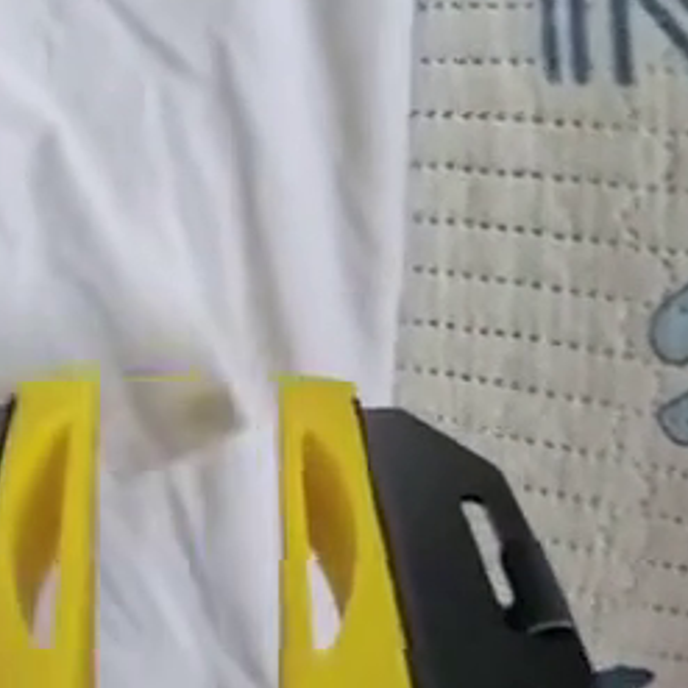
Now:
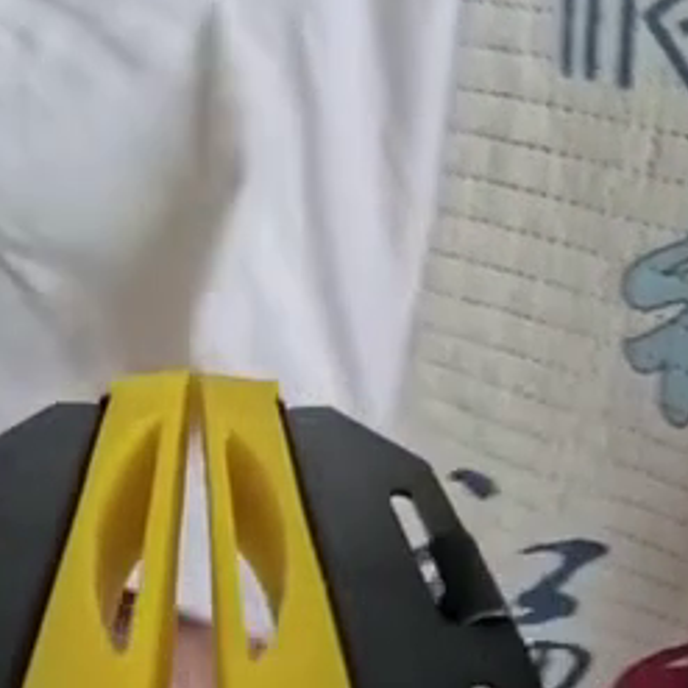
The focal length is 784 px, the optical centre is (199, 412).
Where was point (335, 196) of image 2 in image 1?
[283, 253]
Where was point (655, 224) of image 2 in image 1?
[684, 250]
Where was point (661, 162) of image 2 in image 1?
[682, 172]
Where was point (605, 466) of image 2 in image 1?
[646, 570]
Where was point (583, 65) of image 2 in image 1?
[573, 65]
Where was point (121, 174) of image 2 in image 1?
[31, 251]
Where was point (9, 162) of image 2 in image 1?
out of view
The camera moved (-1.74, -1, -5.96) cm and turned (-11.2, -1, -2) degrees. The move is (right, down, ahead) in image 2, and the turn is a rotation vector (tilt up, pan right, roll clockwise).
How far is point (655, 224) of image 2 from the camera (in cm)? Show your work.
In image 1: (684, 250)
Lens distortion: too large to triangulate
Depth by eye ≈ 22.3 cm
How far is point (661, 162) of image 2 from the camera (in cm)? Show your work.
In image 1: (682, 172)
Lens distortion: too large to triangulate
Depth by eye ≈ 21.4 cm
